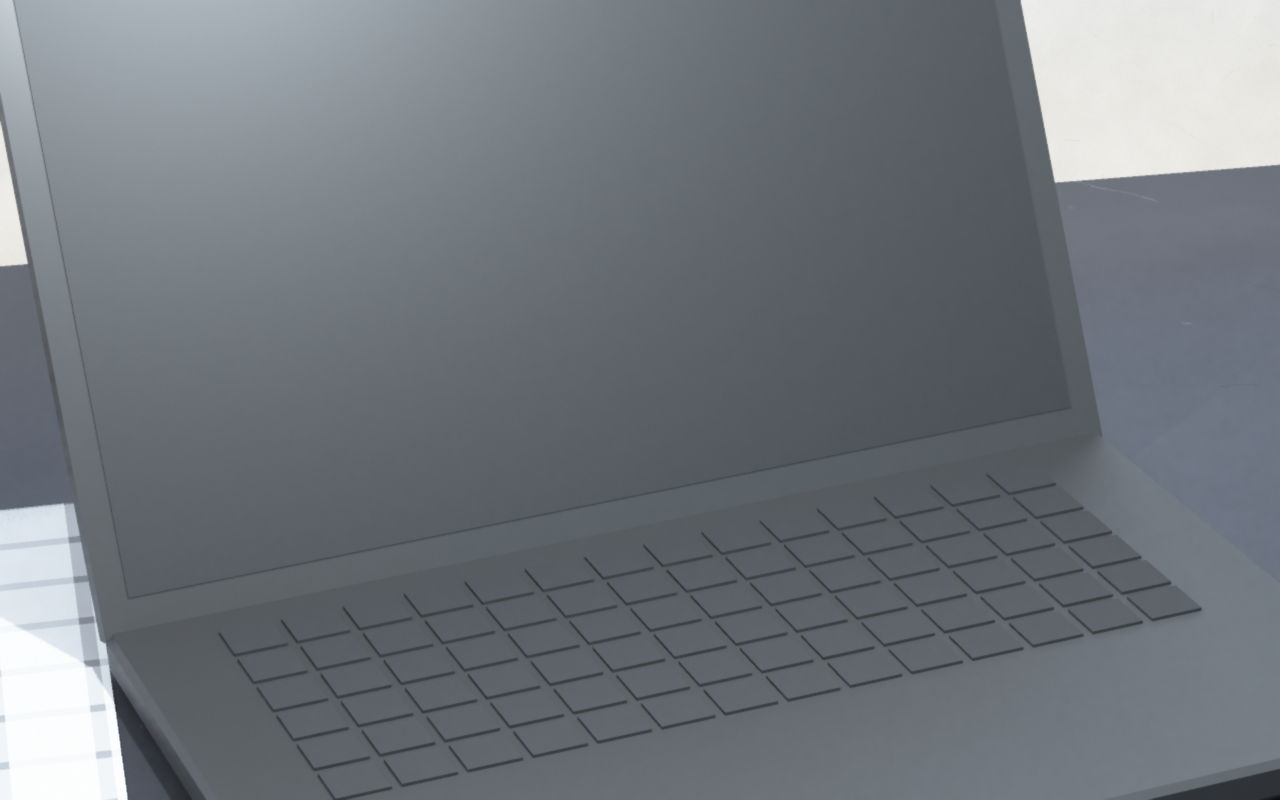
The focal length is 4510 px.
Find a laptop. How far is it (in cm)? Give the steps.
Pixel: (606, 409)
Endpoints: (54, 399), (1095, 399)
Apparent span = 1095 - 54 = 1041 px
True span ≈ 33.1 cm
Depth = focal length · true span / apparent span = 4510 · 33.1 / 1041 = 143.4 cm
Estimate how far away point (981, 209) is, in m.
1.409
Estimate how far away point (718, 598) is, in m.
1.320
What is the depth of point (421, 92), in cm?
135.3
